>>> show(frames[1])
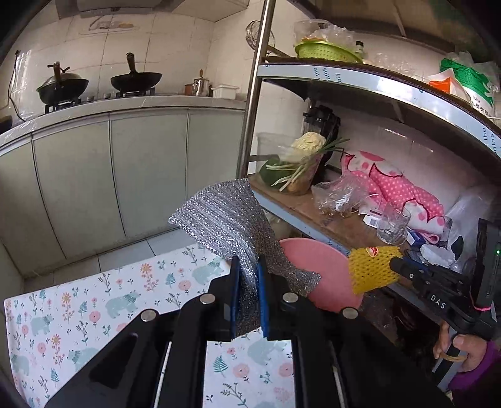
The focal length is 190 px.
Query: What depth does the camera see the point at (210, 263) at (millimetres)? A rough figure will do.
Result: 345
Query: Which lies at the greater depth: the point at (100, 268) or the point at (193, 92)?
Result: point at (193, 92)
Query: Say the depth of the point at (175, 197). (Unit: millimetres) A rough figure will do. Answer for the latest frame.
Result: 1029
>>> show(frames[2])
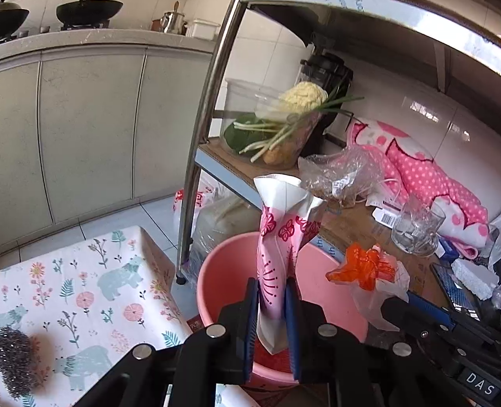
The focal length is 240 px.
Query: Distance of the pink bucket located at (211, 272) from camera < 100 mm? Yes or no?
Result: no
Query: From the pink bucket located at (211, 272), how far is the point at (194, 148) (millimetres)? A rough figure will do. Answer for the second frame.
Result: 349
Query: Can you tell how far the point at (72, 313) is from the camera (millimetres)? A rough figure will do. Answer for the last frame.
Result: 183
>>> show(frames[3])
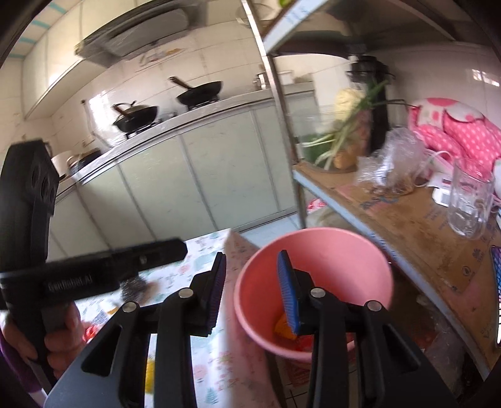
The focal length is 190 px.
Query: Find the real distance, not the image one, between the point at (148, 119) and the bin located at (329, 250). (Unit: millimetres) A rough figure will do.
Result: 1227
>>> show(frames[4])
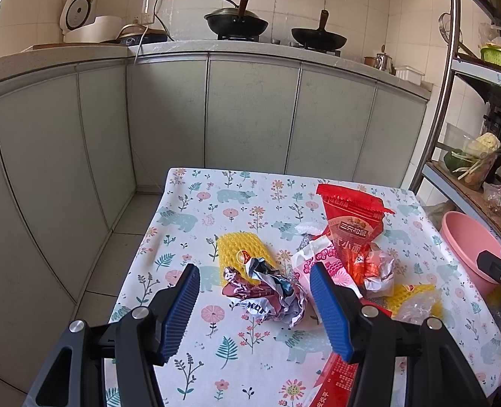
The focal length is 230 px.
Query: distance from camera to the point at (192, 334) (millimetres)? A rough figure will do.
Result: 186
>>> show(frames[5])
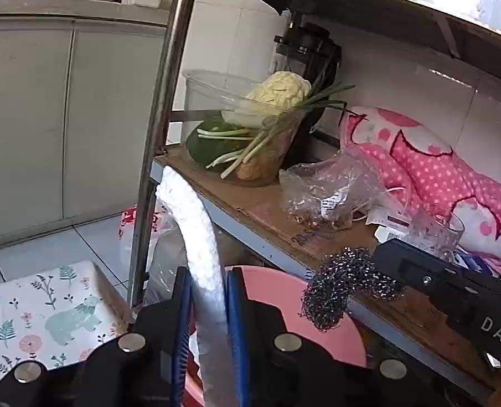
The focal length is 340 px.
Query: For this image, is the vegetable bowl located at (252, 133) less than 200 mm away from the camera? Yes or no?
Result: no
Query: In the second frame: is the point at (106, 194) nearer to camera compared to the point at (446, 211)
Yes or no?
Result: no
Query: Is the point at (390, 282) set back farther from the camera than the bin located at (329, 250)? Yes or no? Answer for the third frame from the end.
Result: no
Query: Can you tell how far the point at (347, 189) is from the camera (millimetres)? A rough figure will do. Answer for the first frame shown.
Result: 431
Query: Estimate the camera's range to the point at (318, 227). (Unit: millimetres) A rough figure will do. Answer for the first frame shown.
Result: 460
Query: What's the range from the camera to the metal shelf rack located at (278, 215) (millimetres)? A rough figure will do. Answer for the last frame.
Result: 512
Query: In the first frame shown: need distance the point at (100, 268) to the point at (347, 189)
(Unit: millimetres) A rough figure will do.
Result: 1129
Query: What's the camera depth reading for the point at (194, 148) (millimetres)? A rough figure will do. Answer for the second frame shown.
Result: 549
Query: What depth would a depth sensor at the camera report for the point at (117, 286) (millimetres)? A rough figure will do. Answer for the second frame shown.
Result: 229
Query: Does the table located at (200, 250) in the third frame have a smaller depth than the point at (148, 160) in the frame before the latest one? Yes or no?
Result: yes
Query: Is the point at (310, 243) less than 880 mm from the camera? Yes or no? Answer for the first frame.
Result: yes
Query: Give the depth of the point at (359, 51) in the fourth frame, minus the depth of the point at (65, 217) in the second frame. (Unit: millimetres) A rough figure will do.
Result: 460
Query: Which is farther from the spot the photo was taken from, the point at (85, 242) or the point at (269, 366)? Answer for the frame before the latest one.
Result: point at (85, 242)
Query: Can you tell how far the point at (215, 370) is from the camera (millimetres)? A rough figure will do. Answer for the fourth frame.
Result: 158
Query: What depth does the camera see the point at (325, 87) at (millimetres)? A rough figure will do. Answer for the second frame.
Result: 530
